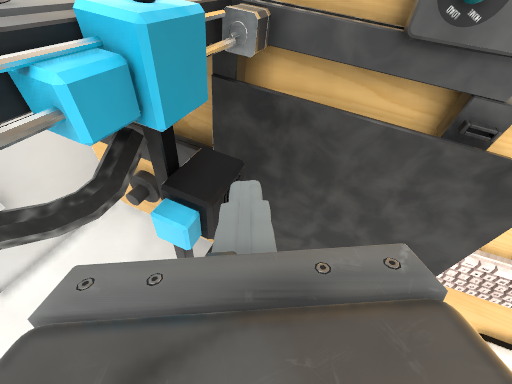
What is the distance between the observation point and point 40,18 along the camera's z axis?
127 millimetres

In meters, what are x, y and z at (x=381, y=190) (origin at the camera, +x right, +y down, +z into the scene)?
(0.165, -0.002, 0.305)

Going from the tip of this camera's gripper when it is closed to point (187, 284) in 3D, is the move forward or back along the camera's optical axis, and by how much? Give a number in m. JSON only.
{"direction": "back", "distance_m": 0.097}

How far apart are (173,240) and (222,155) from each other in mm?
105

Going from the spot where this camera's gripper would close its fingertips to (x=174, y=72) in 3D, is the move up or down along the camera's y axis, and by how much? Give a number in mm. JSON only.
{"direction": "up", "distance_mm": 80}

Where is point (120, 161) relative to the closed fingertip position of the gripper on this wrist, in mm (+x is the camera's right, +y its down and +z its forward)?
(-92, -23, 5)

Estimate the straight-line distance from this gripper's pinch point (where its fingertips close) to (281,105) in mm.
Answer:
166

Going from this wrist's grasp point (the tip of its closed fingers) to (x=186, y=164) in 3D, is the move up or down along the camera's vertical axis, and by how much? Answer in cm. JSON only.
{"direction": "up", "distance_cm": 3.0}

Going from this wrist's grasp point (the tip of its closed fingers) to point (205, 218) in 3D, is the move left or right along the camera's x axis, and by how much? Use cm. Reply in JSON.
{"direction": "left", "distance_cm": 4.2}

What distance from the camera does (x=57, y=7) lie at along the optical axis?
0.145m

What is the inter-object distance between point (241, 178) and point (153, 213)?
4.05 inches

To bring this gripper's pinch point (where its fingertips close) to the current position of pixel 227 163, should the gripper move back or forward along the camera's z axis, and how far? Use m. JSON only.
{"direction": "forward", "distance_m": 0.090}

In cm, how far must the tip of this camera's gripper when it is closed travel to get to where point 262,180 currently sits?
21.7

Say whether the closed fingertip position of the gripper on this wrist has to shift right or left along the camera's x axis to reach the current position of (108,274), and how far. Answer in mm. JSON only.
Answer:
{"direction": "left", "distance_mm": 39}

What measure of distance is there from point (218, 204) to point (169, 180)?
53 mm

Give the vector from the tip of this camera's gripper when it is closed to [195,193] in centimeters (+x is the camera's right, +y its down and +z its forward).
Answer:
(-5.0, 0.1, 5.5)

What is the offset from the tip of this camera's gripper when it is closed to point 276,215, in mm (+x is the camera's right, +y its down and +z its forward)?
(44, 42, 257)

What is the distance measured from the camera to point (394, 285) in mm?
63

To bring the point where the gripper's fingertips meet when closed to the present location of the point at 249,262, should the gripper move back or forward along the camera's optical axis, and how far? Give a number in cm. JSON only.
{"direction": "back", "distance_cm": 9.1}

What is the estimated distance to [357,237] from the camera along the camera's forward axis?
37.7 centimetres
